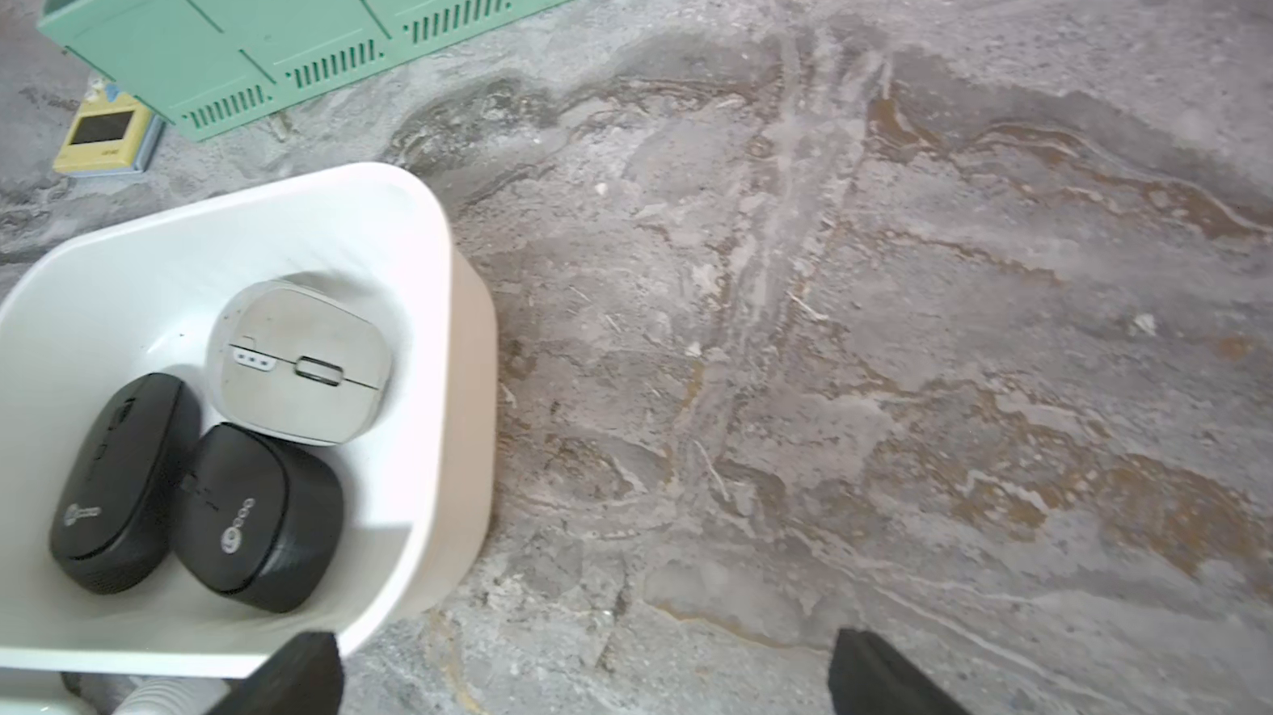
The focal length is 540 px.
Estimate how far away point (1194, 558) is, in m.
0.156
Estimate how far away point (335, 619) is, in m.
0.219
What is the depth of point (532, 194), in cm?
26.5
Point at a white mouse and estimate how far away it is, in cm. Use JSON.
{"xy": [294, 359], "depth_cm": 23.4}
